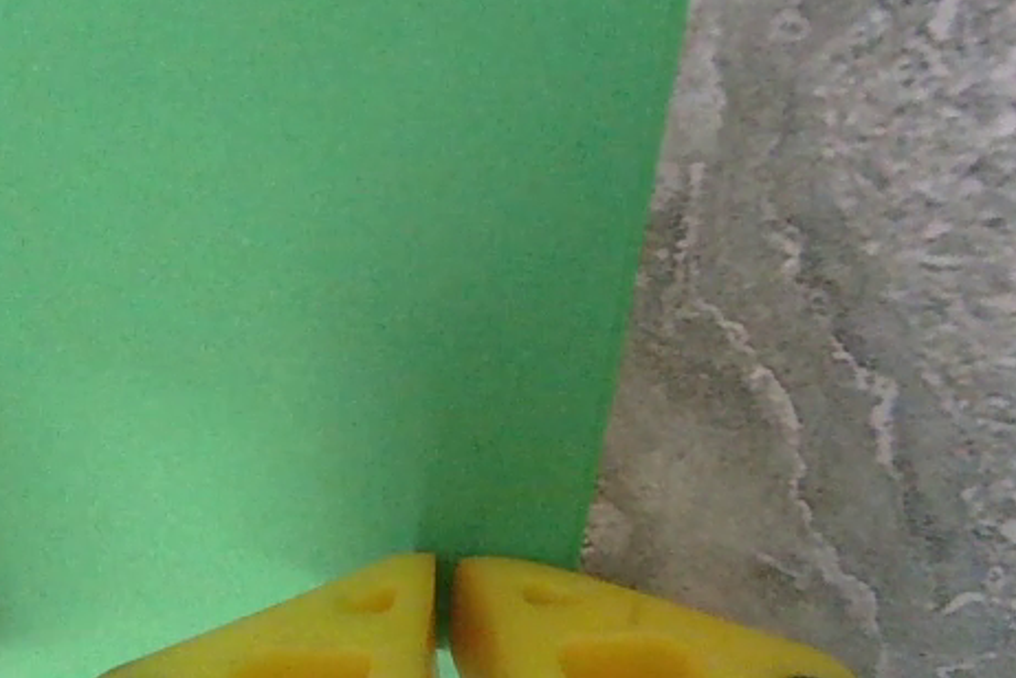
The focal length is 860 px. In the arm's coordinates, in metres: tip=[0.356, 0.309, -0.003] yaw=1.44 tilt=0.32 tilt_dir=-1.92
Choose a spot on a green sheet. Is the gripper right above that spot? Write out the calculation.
Green sheet: at (214, 82)
Going straight down, the gripper lands at: (474, 590)
Gap right in the picture ≈ -0.021 m
Gap up in the picture ≈ 0.055 m
Picture right, in the arm's axes = (cos(yaw), sin(yaw)) = (cos(1.44), sin(1.44)) = (0.130, 0.991)
Picture up, in the arm's axes = (-sin(yaw), cos(yaw)) = (-0.991, 0.130)
Move = gap right × picture right + gap up × picture up = -0.021 × (0.130, 0.991) + 0.055 × (-0.991, 0.130) = (-0.057, -0.014) m
New position = tip + move = (0.356, 0.309) + (-0.057, -0.014) = (0.299, 0.295) m
Length of the move = √((-0.057)² + (-0.014)²) = 0.059 m
Lined up (within 0.02 m)? 0.059 ≥ 0.02, so no
